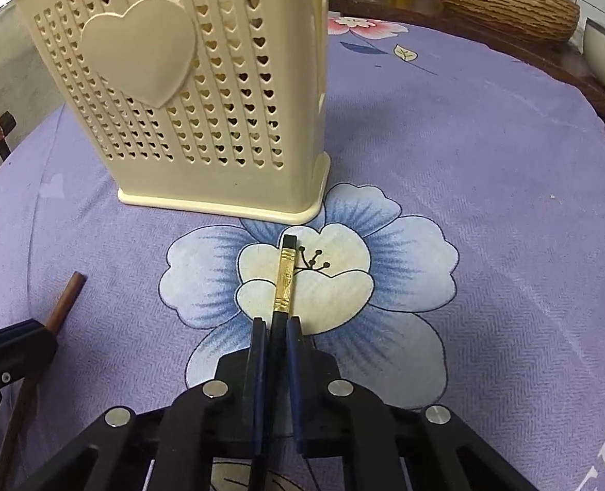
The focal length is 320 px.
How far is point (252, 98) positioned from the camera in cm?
11.0

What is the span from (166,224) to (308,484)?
14.9cm

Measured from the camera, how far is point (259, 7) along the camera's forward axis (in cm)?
7.8

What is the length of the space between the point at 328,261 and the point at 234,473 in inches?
4.03

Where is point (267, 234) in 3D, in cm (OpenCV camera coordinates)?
(-1.8, -0.6, 16.1)

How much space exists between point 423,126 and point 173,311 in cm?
20.9

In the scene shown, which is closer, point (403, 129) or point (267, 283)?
point (267, 283)

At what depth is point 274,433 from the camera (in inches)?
4.13

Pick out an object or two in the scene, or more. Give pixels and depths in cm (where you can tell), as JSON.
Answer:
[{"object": "holder", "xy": [181, 92], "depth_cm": 11.1}, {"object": "black chopstick", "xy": [284, 278], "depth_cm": 14.3}, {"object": "brown chopstick", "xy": [67, 297], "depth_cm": 13.6}, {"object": "wicker basket", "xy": [505, 5]}]

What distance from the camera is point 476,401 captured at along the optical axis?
104 mm

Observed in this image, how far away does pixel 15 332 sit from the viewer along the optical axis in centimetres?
10.1

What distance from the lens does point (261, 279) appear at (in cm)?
14.6

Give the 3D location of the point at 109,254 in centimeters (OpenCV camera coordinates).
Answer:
(-11.0, 0.5, 15.7)

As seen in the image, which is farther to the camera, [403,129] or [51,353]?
[403,129]

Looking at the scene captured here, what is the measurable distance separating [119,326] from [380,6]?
759 mm

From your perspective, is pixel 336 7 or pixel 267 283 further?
pixel 336 7

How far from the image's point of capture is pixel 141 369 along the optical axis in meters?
0.119

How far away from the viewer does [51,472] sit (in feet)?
0.126
